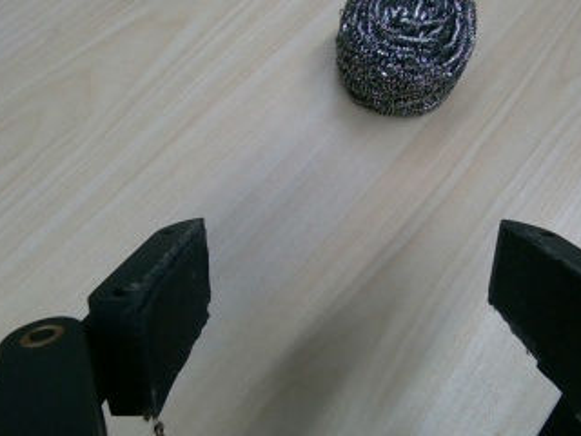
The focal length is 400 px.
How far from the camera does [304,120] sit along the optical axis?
0.184 metres

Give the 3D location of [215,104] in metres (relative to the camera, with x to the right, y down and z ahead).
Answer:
(-0.035, -0.054, 0.190)

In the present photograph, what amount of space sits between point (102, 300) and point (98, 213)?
4.82 inches

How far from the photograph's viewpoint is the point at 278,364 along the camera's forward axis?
0.150 metres

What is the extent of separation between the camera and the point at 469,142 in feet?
0.572

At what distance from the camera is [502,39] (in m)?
0.193

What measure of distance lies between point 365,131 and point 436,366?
4.08 inches

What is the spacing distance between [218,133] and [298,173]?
0.139 feet

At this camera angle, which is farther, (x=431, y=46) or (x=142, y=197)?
(x=142, y=197)

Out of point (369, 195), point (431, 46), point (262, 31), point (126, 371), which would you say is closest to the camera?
point (126, 371)

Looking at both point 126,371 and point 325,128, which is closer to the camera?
point 126,371

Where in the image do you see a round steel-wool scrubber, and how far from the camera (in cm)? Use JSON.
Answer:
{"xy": [405, 49], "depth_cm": 14.9}

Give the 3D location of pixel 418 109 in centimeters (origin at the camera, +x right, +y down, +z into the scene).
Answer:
(5.7, -4.8, 17.3)

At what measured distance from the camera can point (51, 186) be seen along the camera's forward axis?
0.182 meters

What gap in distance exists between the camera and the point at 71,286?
16.7cm

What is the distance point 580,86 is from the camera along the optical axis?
0.591 feet

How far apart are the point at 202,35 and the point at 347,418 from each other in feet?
0.623

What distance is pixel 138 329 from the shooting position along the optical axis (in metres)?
0.067
